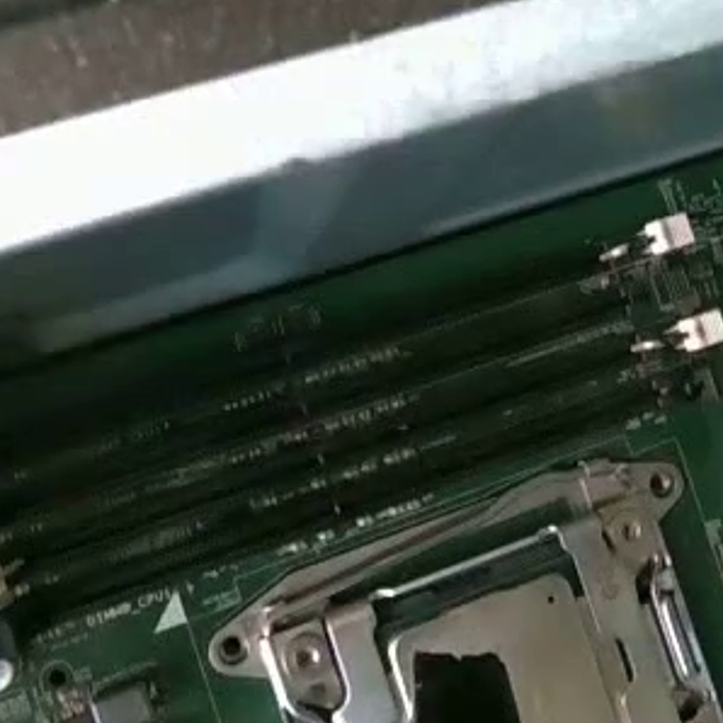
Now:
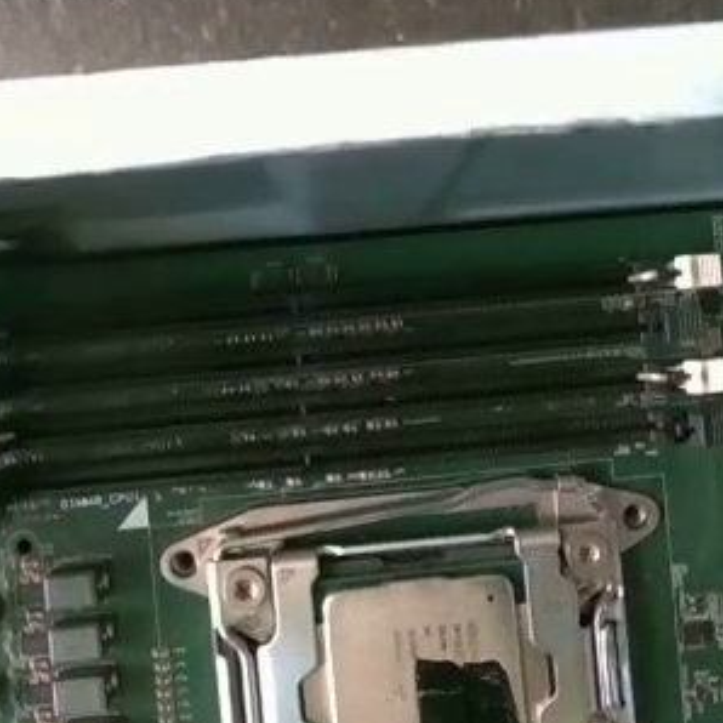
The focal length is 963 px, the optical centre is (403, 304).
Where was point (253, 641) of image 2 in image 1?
[324, 710]
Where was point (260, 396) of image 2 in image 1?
[272, 457]
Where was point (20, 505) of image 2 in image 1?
[45, 635]
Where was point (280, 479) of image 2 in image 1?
[311, 536]
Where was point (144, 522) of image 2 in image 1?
[181, 618]
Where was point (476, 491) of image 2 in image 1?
[508, 498]
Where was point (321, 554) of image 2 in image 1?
[374, 601]
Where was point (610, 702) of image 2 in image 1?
[685, 671]
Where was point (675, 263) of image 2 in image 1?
[647, 230]
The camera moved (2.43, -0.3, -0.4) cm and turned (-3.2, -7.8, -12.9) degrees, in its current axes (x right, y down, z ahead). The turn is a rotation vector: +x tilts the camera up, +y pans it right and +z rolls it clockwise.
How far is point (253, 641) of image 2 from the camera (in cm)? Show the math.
Same point in image 1: (324, 710)
Lens distortion: small
Corrected for the turn = (324, 710) rotated by (3.2, 7.8, 12.9) degrees = (374, 633)
Disparity in x = 374 - 253 = 121 px
Pixels from centre = 374 - 403 = -29 px
Depth = (focal length · move right - pixels from centre · move ahead) / disparity = (963 · 2.43 - (-29) · (-0.4)) / 121 = (2340.09 - 11.6) / 121 = 2328.49 / 121 = 19.2 cm
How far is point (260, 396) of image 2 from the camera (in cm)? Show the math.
Same point in image 1: (272, 457)
Lens distortion: small
Corrected for the turn = (272, 457) rotated by (3.2, 7.8, 12.9) degrees = (379, 383)
Disparity in x = 379 - 260 = 119 px
Pixels from centre = 379 - 403 = -24 px
Depth = (focal length · move right - pixels from centre · move ahead) / disparity = (963 · 2.43 - (-24) · (-0.4)) / 119 = (2340.09 - 9.6) / 119 = 2330.49 / 119 = 19.6 cm
